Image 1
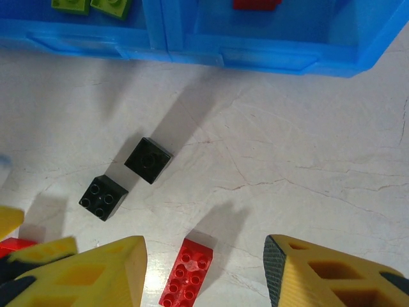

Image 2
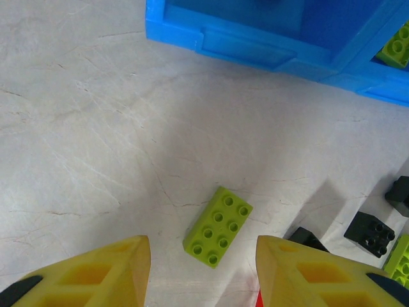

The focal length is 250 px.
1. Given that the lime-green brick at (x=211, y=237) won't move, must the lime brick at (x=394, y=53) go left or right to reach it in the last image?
left
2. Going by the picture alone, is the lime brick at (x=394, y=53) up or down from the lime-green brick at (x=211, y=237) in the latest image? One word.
up
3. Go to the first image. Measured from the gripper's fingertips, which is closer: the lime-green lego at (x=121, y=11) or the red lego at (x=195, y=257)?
red lego
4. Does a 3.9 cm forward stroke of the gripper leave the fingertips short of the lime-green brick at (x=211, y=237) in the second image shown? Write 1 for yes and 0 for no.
1
